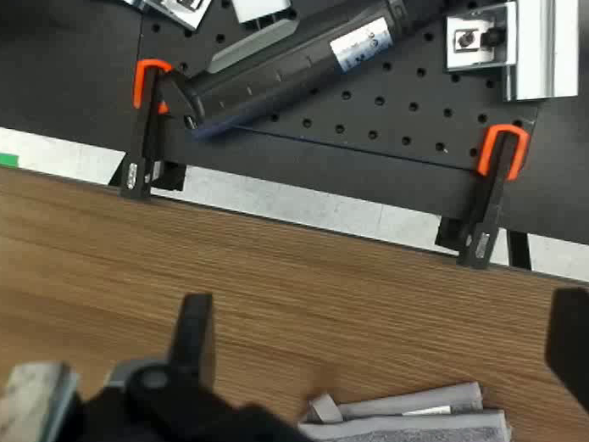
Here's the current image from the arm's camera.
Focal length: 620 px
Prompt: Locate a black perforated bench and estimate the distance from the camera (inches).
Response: (399, 120), 19.5 in

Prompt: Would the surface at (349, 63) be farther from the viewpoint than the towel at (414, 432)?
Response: No

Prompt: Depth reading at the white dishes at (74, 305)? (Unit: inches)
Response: This photo doesn't show any white dishes.

